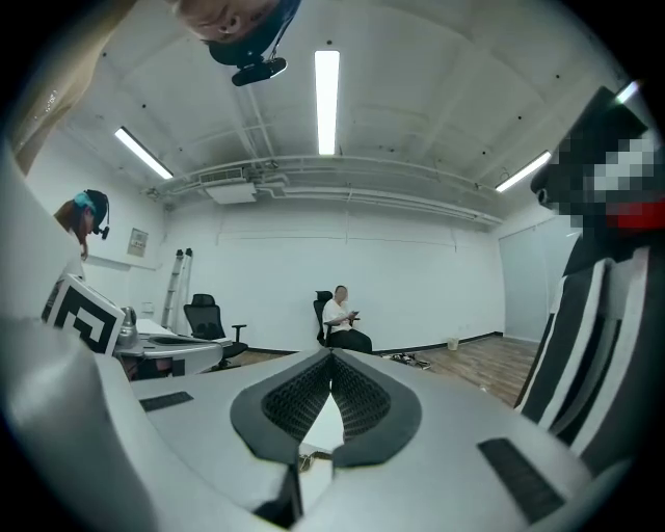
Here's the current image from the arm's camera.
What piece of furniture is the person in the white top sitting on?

Chair

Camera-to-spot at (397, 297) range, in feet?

approximately 8.6 feet

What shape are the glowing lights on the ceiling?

Long, thin rectangles

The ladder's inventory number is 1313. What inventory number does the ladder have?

The ladder's inventory number is 1313.

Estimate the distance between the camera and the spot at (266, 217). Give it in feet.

approximately 9.1 feet

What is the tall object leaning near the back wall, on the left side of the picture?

A ladder

